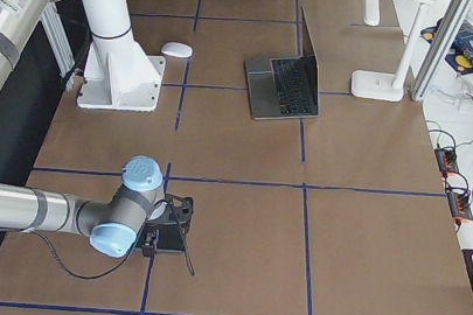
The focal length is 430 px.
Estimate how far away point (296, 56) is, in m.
1.572
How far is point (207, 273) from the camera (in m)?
1.083
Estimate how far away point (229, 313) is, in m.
1.025
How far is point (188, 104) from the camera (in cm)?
142.8
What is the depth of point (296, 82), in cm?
148.4
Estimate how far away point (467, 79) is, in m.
1.648
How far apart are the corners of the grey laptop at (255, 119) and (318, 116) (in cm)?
20.5
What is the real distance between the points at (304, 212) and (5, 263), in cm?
79.3
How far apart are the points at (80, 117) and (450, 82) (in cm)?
137.1
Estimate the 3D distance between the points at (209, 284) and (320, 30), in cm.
112.0
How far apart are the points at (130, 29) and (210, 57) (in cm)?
36.2
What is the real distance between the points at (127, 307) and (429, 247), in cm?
78.1
